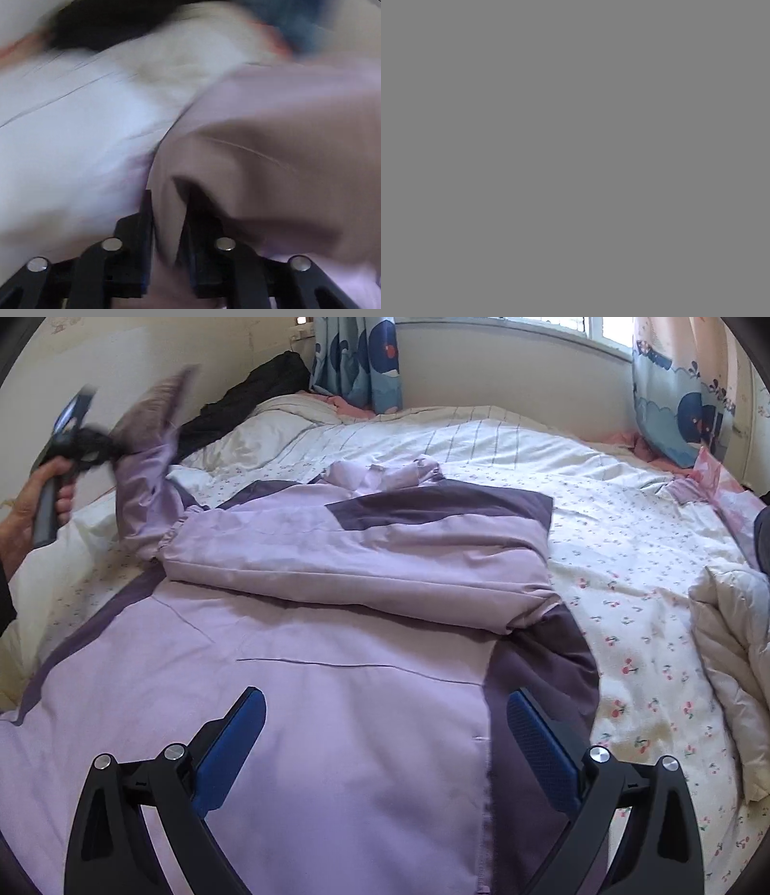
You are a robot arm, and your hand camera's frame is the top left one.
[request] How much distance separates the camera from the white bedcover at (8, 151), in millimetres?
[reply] 221
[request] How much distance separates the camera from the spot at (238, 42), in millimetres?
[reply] 619
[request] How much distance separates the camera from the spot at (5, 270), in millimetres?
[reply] 180
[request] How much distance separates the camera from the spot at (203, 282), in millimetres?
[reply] 65
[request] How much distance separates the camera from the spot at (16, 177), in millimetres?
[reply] 215
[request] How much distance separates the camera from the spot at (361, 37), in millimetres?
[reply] 683
